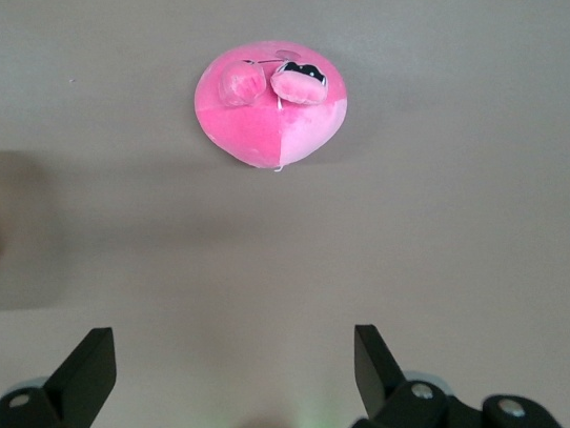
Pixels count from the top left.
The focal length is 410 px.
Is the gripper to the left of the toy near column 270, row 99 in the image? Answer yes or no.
Yes.
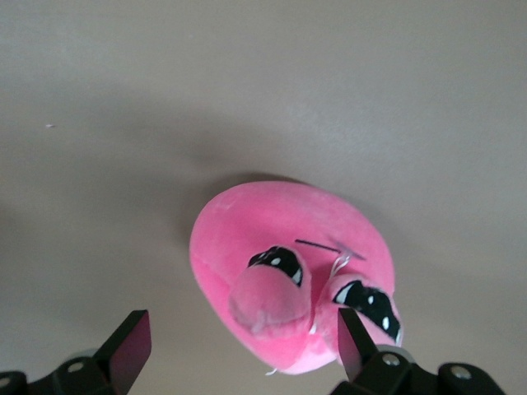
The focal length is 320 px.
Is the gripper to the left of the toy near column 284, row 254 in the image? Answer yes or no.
Yes.
